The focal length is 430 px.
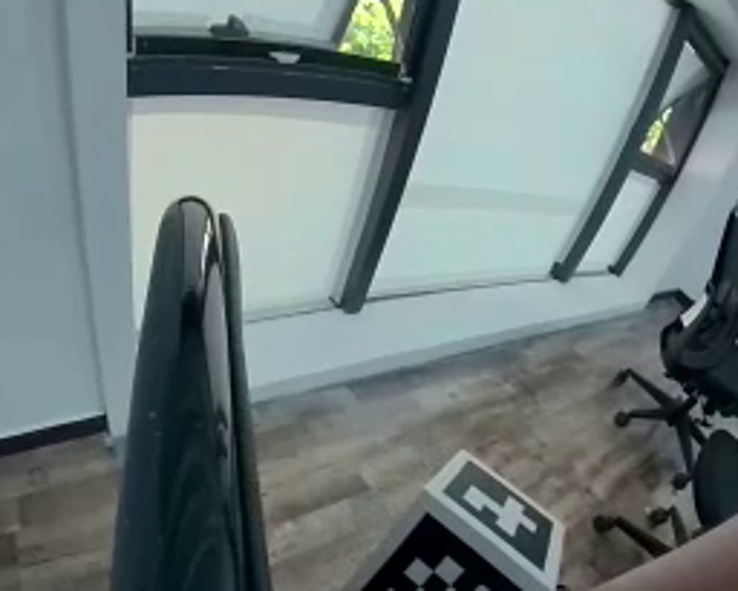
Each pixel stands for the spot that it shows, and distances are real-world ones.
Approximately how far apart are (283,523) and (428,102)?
1357 millimetres

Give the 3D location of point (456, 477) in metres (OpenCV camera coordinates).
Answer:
(0.042, 0.077, 0.189)

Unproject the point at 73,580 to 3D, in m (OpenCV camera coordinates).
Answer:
(-0.653, 0.652, 0.691)

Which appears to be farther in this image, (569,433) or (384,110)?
(569,433)

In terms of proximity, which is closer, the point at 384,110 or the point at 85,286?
the point at 85,286

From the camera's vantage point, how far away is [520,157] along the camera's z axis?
2.122 metres

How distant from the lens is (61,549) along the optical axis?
2.420 ft

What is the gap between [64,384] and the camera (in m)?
0.897

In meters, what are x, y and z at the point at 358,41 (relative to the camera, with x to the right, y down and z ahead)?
(0.011, -0.760, 1.338)

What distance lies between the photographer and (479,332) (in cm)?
209.1

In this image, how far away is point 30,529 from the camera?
2.421 ft

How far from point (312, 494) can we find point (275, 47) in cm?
121.5

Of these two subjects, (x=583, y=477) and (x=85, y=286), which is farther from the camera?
(x=583, y=477)

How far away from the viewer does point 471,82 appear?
168.6 cm

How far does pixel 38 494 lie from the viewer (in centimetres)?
82.4

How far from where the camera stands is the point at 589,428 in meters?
1.985

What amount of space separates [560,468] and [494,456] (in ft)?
1.079

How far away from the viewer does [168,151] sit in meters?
1.123

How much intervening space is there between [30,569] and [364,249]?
1518 millimetres

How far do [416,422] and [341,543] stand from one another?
59.1 cm

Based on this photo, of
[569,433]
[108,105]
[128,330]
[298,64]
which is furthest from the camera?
[569,433]

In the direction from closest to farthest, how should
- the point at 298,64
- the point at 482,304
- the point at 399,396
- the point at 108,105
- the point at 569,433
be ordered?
the point at 108,105
the point at 298,64
the point at 399,396
the point at 569,433
the point at 482,304

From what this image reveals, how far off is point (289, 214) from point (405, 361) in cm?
73.2
